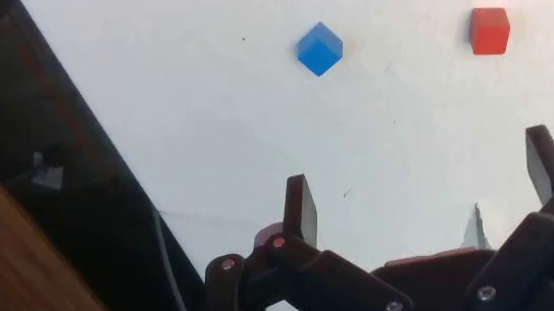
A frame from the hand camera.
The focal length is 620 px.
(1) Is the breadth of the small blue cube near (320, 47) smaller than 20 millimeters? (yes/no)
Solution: no
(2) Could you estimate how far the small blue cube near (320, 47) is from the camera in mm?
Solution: about 553 millimeters
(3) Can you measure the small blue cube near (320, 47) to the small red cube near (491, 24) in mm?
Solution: about 147 millimeters
